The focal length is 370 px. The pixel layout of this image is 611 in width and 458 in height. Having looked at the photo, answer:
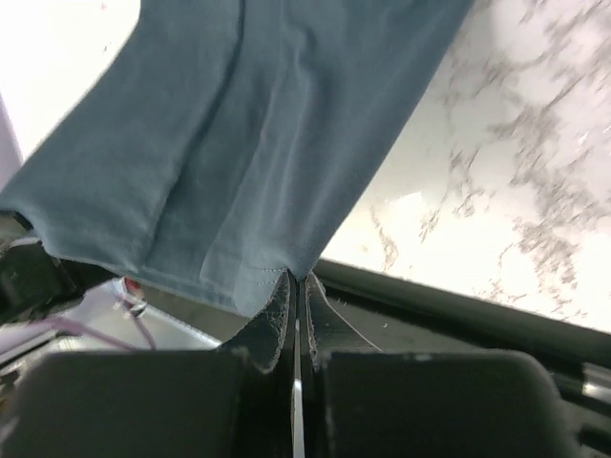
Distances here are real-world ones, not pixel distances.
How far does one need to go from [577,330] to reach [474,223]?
88mm

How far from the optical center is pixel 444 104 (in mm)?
221

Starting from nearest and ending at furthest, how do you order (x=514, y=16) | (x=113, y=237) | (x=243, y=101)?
(x=514, y=16), (x=113, y=237), (x=243, y=101)

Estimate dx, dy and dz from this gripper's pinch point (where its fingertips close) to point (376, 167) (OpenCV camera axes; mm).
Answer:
(42, -55, 59)

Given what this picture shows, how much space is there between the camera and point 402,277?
0.917ft

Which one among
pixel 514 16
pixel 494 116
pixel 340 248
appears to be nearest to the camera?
pixel 514 16

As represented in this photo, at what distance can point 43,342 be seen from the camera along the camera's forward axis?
2.417ft

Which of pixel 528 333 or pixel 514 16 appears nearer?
pixel 514 16

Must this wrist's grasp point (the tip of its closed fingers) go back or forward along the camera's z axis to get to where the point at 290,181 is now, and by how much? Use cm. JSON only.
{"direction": "forward", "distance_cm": 6.3}

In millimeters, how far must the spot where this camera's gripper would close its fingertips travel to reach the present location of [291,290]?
27

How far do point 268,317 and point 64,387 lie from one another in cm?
6.8

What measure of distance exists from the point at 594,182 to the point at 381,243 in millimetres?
133

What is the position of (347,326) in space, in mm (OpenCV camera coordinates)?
(11, 24, 92)

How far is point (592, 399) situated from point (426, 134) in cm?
19.5

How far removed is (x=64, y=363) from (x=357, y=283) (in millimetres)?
285

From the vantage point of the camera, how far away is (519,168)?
8.27 inches

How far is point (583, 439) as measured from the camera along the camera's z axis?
0.24 m

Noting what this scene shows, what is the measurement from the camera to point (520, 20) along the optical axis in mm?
187

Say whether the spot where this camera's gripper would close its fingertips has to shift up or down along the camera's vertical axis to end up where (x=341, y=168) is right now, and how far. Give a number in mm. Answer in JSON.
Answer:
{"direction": "up", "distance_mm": 55}

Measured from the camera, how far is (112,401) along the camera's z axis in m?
0.03

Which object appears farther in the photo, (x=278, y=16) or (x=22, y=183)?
(x=278, y=16)

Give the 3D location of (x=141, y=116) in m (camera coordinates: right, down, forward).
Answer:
(-0.107, -0.075, 0.245)

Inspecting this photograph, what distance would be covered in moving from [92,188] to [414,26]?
0.22 m

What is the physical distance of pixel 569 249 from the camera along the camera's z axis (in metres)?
0.21

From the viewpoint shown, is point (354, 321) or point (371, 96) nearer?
point (371, 96)

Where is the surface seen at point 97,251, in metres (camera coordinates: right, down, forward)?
(-0.129, 0.013, 0.233)

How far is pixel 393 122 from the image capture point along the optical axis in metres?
0.21
